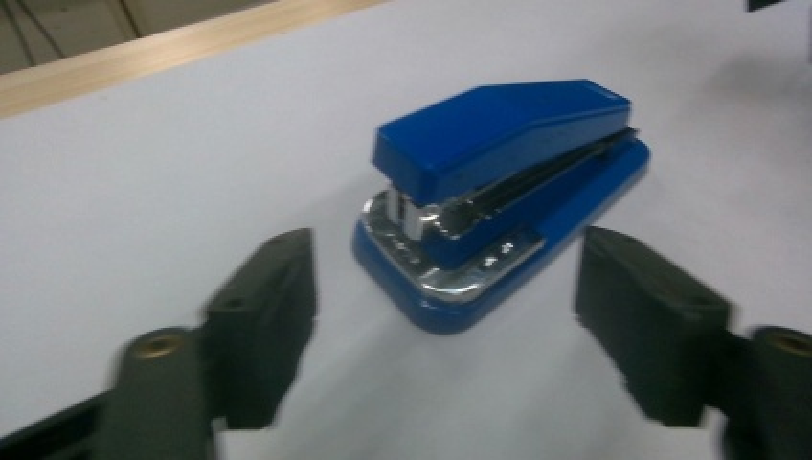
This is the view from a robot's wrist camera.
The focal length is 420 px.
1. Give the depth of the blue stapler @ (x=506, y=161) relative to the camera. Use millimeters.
121mm or so.
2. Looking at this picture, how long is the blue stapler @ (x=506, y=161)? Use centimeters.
I'd guess 11.3cm.
